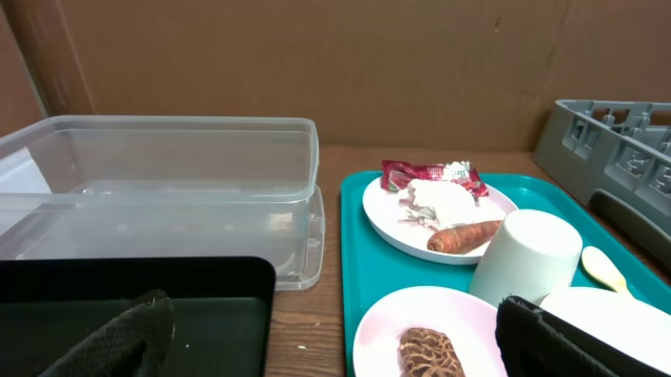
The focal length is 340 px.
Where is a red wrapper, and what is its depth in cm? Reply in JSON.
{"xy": [399, 172], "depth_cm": 44.3}
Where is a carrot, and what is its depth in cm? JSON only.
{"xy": [457, 240], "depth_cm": 34.3}
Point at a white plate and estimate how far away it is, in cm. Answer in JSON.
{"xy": [406, 235], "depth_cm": 38.6}
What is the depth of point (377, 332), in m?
0.24
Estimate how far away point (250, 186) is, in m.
0.46
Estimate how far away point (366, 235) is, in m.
0.39
